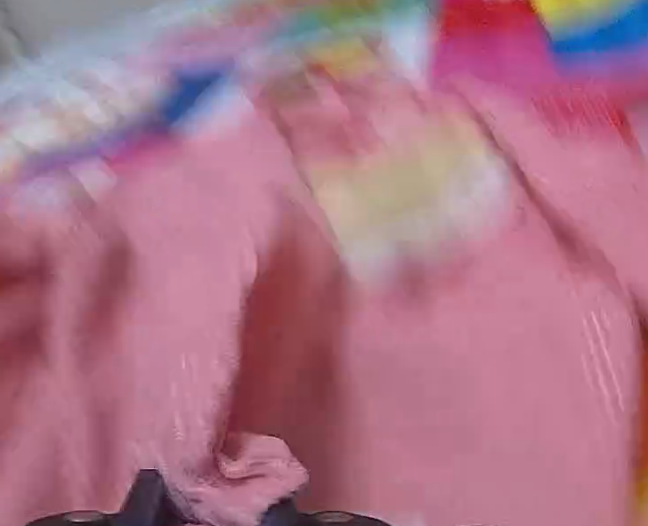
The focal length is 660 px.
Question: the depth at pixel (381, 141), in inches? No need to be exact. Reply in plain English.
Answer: From where the picture was taken, pixel (381, 141) is about 12 in away.

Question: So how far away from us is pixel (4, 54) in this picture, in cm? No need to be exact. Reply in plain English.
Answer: Seen from the camera, pixel (4, 54) lies at a depth of 214 cm.

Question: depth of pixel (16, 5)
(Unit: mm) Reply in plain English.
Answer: Along the camera's viewing axis, pixel (16, 5) is 2138 mm out.

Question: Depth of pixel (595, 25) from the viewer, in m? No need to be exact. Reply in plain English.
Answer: The estimated depth of pixel (595, 25) from the camera is 0.44 m.

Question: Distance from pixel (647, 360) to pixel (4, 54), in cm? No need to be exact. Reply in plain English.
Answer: In the real scene, pixel (4, 54) and pixel (647, 360) are separated by 243 cm, point to point.

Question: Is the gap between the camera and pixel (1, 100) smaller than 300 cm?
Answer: yes

